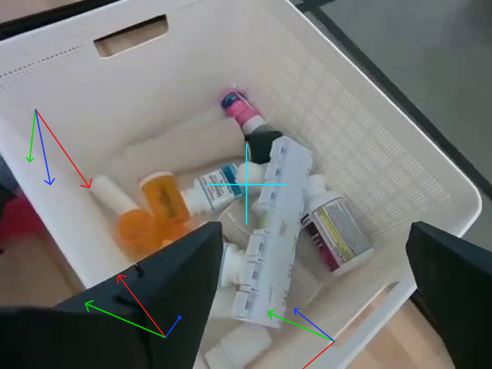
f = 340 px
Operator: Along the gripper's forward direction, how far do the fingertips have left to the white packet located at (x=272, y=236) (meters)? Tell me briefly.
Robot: 0.256 m ahead.
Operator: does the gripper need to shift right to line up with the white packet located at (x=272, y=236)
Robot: no
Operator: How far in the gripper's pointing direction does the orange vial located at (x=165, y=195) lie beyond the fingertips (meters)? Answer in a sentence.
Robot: The orange vial located at (x=165, y=195) is 0.309 m ahead.
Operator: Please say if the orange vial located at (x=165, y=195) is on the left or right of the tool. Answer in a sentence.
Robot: For the orange vial located at (x=165, y=195), it's left.
